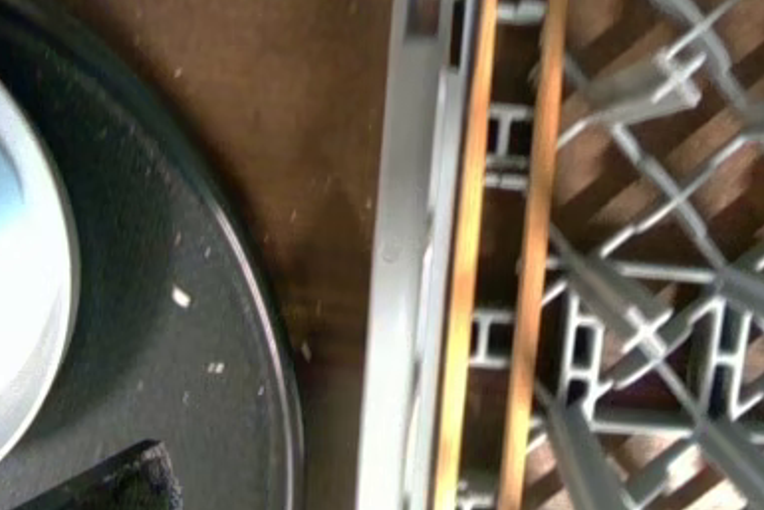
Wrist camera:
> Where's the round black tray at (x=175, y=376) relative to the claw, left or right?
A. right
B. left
B
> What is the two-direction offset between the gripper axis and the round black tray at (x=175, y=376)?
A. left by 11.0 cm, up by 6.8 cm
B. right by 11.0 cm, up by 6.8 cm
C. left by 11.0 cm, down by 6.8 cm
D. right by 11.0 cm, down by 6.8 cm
C
